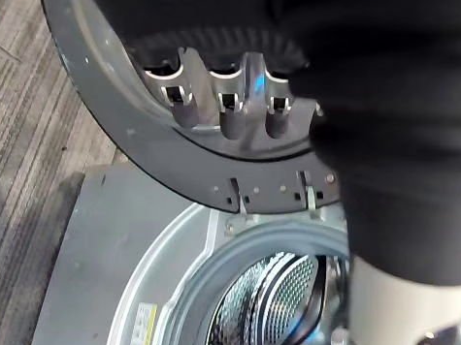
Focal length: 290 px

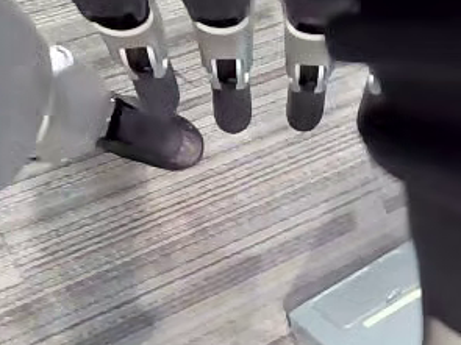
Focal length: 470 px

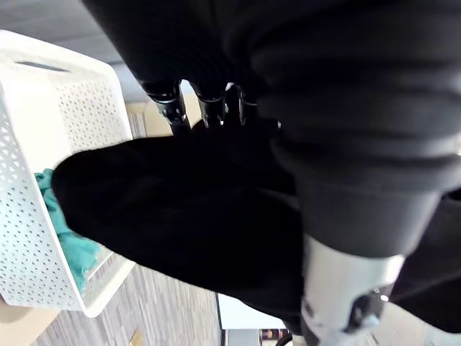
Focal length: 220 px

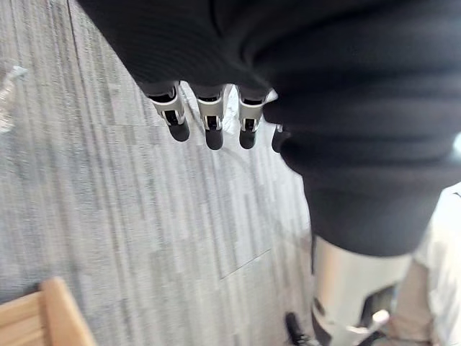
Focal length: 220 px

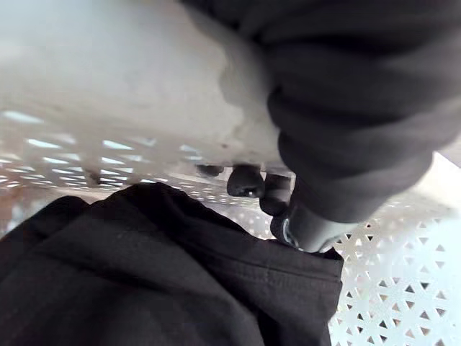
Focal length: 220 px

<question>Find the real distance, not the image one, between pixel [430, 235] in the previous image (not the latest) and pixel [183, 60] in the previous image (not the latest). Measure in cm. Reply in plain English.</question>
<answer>Measured point to point, pixel [430, 235] in the previous image (not the latest) and pixel [183, 60] in the previous image (not the latest) are 131.3 cm apart.</answer>
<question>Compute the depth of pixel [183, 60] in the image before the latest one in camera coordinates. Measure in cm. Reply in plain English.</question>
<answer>In camera coordinates, pixel [183, 60] in the image before the latest one has a depth of 6.9 cm.</answer>
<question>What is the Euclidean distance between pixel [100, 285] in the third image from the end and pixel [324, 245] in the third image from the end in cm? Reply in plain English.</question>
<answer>A straight line from pixel [100, 285] in the third image from the end to pixel [324, 245] in the third image from the end would be 39.4 cm long.</answer>
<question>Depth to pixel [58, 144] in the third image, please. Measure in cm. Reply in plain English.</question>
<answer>The distance between the lens and pixel [58, 144] in the third image is 39.9 cm.</answer>
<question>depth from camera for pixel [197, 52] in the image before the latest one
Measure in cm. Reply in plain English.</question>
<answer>The estimated depth of pixel [197, 52] in the image before the latest one from the camera is 6.4 cm.</answer>
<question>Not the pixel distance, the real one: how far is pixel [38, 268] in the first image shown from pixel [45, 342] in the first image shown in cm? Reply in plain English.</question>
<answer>In the real scene, pixel [38, 268] in the first image shown and pixel [45, 342] in the first image shown are separated by 11.2 cm, point to point.</answer>
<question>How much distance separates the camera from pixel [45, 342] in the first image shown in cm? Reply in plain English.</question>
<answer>The depth of pixel [45, 342] in the first image shown is 46.0 cm.</answer>
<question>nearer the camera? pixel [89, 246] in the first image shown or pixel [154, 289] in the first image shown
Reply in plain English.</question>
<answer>Between pixel [154, 289] in the first image shown and pixel [89, 246] in the first image shown, the nearer to the camera turns out to be pixel [154, 289] in the first image shown.</answer>
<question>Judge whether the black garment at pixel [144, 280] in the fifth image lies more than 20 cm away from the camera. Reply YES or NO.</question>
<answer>NO</answer>
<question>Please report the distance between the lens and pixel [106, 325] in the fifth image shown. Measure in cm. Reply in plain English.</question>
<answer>The camera depth at pixel [106, 325] in the fifth image shown is 6.3 cm.</answer>
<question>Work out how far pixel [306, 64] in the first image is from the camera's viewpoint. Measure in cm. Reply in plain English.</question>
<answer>In camera coordinates, pixel [306, 64] in the first image has a depth of 6.6 cm.</answer>
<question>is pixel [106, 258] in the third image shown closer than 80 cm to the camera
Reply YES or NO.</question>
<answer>YES</answer>
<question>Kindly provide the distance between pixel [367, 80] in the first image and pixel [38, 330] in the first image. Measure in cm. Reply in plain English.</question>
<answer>The distance separating pixel [367, 80] in the first image and pixel [38, 330] in the first image is roughly 59.3 cm.</answer>
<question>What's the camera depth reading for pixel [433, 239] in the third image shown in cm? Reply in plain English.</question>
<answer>Pixel [433, 239] in the third image shown is at a depth of 11.1 cm.</answer>
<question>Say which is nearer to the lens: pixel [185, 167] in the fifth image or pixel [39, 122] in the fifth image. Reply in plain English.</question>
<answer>Looking at pixel [185, 167] in the fifth image and pixel [39, 122] in the fifth image, what sits nearer the lens is pixel [39, 122] in the fifth image.</answer>
